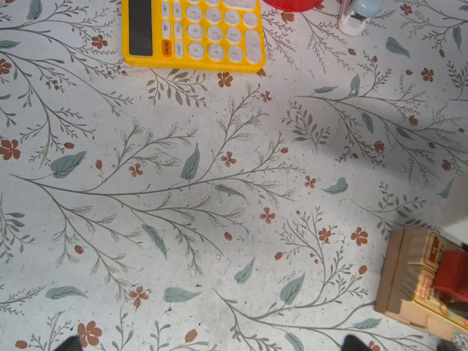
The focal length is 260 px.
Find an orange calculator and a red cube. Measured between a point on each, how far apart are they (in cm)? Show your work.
Orange calculator: pixel (188, 25), depth ≈ 25.3 cm
Red cube: pixel (464, 275), depth ≈ 19.6 cm
Gap in the image plane ≈ 29.9 cm
Depth gap = 25.3 − 19.6 = 5.7 cm
Straight-line distance = √(gap in the image plane² + depth gap²) = √(29.9² + 5.7²) = 30.4 cm
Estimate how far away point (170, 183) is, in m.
0.241
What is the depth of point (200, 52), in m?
0.251
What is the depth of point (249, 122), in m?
0.261
